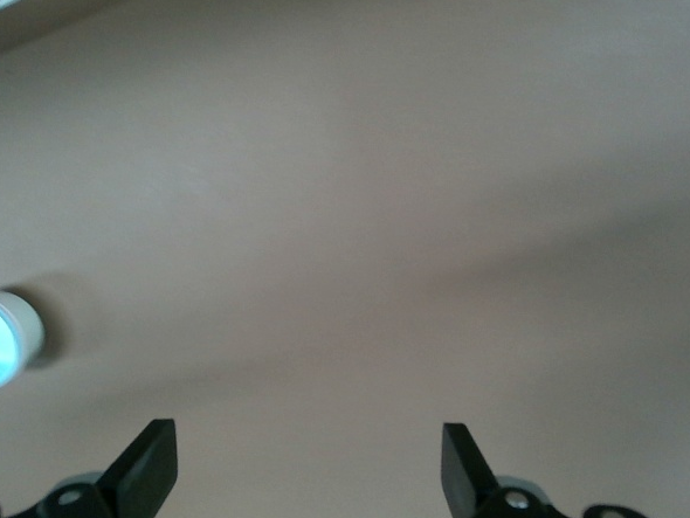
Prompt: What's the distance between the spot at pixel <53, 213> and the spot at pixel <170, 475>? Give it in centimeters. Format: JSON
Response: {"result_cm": 53.5}

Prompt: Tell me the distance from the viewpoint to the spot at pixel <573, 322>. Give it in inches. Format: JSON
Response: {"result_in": 20.6}

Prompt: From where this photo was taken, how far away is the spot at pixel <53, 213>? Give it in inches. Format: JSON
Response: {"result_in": 22.1}

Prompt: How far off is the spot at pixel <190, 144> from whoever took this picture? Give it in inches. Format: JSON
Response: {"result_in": 20.7}

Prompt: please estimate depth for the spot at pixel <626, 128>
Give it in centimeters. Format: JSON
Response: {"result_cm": 47.6}

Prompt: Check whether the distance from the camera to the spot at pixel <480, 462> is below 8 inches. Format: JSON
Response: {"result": true}

